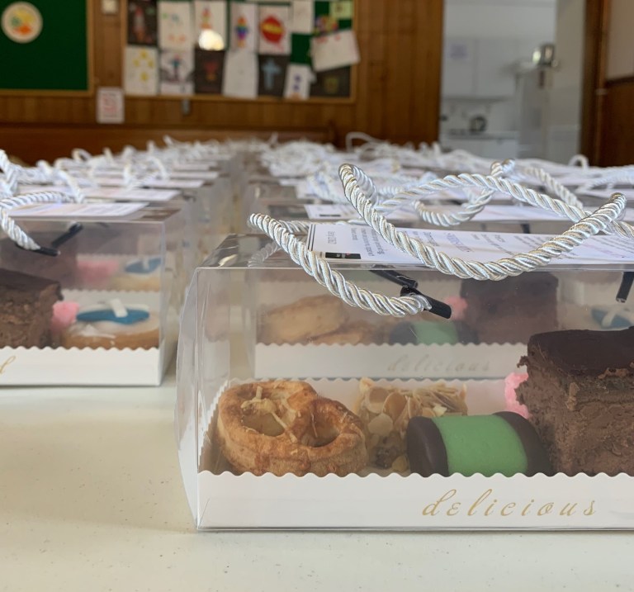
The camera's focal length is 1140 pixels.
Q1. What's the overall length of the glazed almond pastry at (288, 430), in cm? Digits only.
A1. 6.6

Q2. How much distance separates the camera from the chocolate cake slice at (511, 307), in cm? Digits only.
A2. 56.6

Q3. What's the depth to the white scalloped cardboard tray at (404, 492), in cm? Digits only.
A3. 47.5

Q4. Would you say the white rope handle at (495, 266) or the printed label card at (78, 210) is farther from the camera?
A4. printed label card

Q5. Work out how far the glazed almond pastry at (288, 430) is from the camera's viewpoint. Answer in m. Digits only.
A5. 0.506

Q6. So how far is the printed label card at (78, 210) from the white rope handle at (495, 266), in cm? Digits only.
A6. 33.5

